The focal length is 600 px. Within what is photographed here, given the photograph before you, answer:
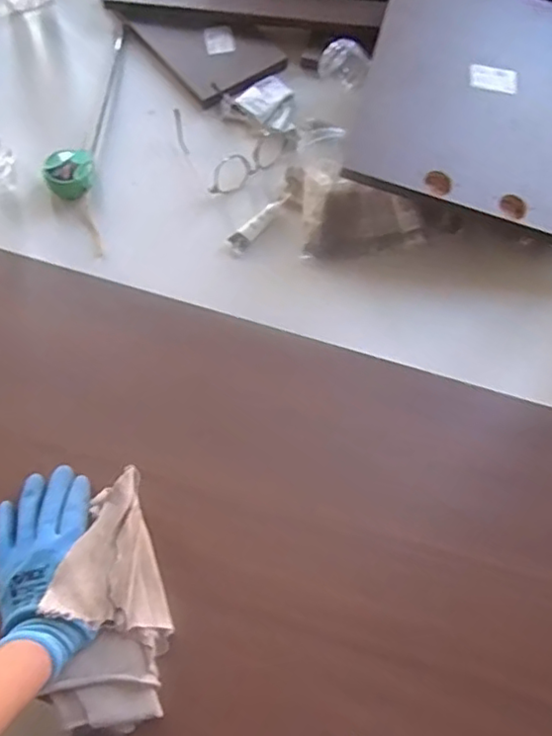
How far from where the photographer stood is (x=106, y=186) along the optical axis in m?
0.828

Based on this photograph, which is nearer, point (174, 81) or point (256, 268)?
point (256, 268)

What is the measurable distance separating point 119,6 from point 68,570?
897mm

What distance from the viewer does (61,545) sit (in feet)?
1.821

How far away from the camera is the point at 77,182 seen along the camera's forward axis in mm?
800

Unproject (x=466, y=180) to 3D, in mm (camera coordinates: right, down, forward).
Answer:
(235, -233, 755)

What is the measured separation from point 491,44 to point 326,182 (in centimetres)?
32.2

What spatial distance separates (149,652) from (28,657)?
0.110 m

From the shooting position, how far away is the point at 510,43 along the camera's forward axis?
862 millimetres

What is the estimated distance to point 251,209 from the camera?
2.668 feet

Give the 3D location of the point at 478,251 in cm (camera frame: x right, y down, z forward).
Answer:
(26.3, -15.2, 79.6)

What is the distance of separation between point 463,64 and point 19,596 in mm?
840

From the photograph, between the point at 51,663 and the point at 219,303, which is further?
the point at 219,303

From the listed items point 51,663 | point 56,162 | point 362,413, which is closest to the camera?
point 51,663

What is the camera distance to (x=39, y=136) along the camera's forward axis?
93.5cm

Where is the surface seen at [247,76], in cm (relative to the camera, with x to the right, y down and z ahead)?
(-4.3, -44.6, 92.2)

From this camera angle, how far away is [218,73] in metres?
0.919

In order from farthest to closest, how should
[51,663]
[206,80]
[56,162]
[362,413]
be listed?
[206,80]
[56,162]
[362,413]
[51,663]

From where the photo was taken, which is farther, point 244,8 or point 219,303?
point 244,8

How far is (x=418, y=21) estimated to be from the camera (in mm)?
833

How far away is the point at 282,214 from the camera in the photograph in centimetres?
80.3

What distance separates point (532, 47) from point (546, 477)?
611 mm

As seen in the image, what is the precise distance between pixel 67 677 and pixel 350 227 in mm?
587
